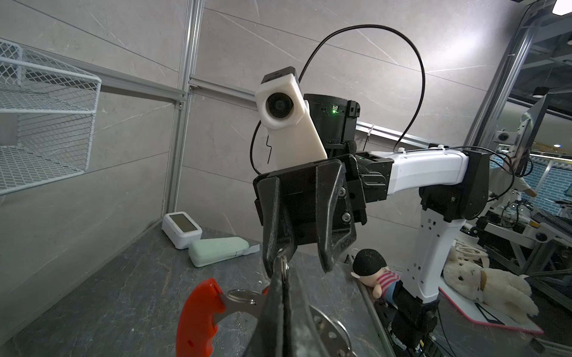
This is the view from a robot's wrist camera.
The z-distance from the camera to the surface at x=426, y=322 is 17.6 in.
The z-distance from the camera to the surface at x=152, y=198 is 26.5 in.
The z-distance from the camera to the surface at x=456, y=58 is 26.1 in.
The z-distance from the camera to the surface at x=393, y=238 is 31.6 in.
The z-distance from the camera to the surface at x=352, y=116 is 10.0 in.
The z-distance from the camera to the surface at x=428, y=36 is 25.7 in.
